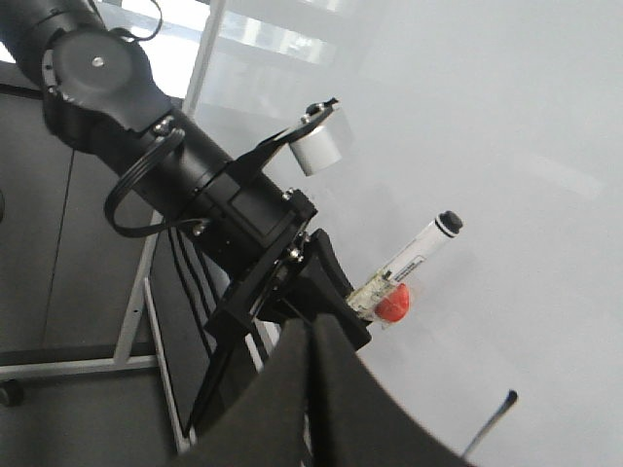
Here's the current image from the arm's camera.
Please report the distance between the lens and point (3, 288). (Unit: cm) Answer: 102.6 cm
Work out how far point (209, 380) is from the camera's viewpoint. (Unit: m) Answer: 0.729 m
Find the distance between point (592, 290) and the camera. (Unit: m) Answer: 0.262 m
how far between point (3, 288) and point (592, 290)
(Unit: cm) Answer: 112.2 cm
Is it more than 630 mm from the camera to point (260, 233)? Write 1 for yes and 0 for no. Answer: 0
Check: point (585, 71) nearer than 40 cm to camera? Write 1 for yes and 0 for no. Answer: 1
